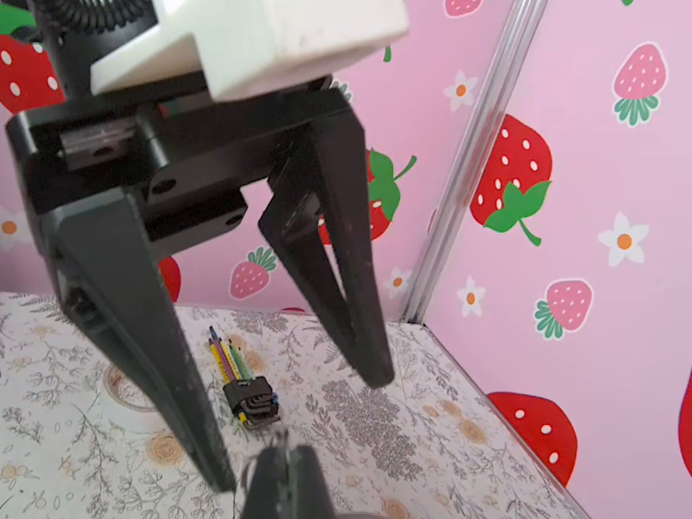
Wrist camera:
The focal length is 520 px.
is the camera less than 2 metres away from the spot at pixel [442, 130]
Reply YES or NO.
YES

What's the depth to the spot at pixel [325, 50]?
0.083 metres

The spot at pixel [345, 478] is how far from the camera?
0.595 metres

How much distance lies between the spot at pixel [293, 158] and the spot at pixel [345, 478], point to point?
0.490 metres

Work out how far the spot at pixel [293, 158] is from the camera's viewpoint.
0.170 metres

